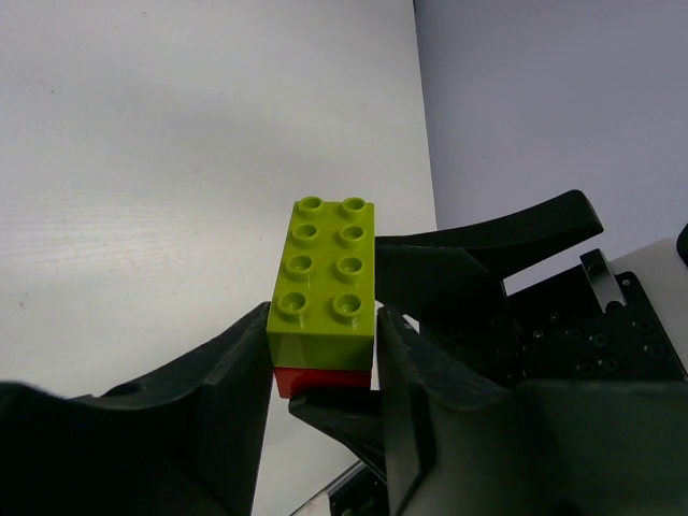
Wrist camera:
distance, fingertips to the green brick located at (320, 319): 2.7 centimetres
